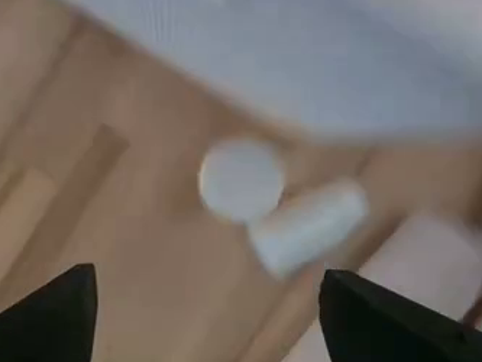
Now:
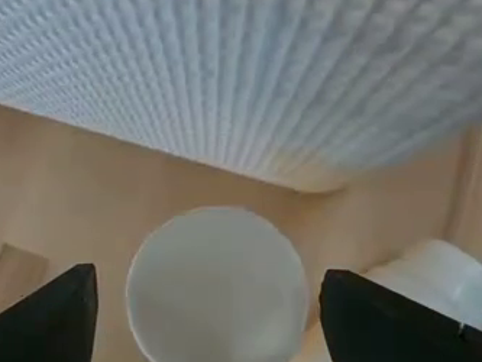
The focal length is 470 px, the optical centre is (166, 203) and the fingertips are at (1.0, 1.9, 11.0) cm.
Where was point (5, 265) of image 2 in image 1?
[101, 140]
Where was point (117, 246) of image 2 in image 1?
[178, 144]
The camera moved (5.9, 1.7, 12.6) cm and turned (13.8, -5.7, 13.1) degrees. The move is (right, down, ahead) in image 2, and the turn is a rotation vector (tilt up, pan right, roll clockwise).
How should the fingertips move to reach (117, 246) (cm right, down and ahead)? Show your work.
Match in image 1: (178, 144)
Lens distortion: small
Without the rotation = (178, 144) rotated by (-13.8, 5.7, -13.1) degrees = (224, 250)
Shift in x = 224 - 117 = 107 px
Pixels from centre = 224 - 166 = 58 px
Depth = (focal length × move right - pixels from centre × move ahead) / shift = (470 × 5.9 - 58 × 12.6) / 107 = (2773 - 730.8) / 107 = 2042.2 / 107 = 19.1 cm
Right of the camera = (x - centre x) × depth / focal length = (117 - 166) × 19.1 / 470 = -2.0 cm
Down from the camera = (y - centre y) × depth / focal length = (246 - 203) × 19.1 / 470 = 1.7 cm
Offset = (right, down, depth) - fingertips = (-2.0, 1.7, 19.1) - (1.0, 1.9, 11.0) = (-3.0, -0.2, 8.1) cm
Would the fingertips close on that exact spot? no
